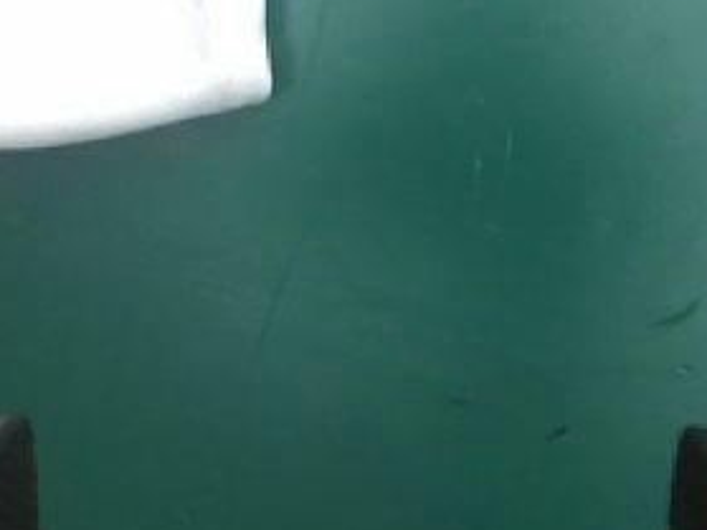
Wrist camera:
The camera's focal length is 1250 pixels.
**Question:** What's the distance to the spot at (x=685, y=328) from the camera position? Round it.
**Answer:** Roughly 0.24 meters from the viewpoint.

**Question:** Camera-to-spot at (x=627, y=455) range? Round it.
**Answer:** Maybe 0.25 meters.

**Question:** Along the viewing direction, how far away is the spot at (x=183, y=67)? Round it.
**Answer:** It's about 0.23 meters away.

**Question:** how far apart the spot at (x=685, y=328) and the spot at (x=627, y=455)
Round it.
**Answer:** About 0.03 meters, straight-line.

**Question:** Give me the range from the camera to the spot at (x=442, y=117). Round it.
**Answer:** Roughly 0.23 meters.

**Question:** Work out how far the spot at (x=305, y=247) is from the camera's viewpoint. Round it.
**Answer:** It's about 0.24 meters away.

